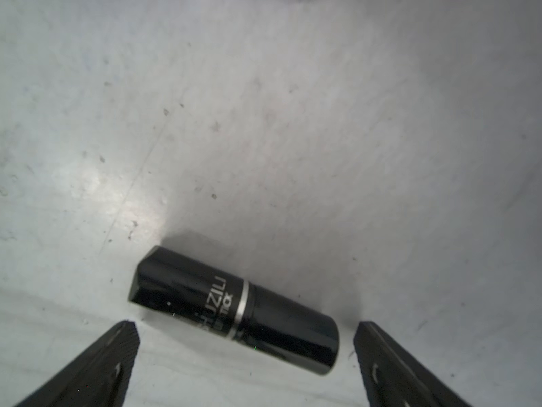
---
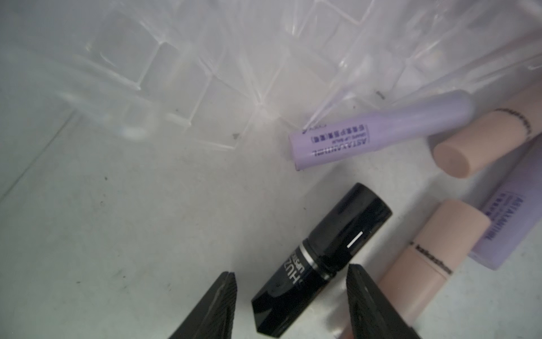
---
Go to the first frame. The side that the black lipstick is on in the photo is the left.
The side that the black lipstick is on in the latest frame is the right.
